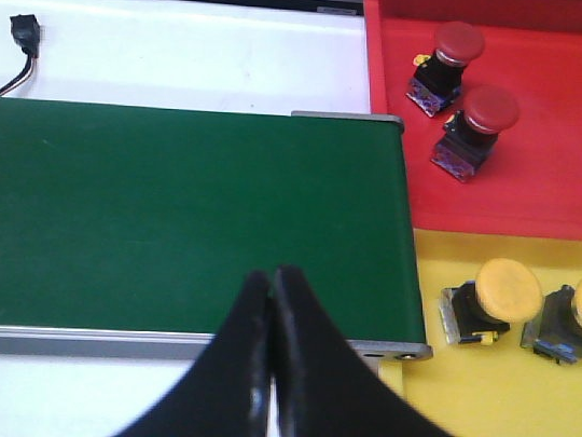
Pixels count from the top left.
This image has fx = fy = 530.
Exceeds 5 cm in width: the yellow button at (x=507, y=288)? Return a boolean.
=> False
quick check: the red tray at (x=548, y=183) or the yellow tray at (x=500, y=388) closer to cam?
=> yellow tray
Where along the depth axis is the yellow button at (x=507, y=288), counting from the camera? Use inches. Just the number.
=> 11.9
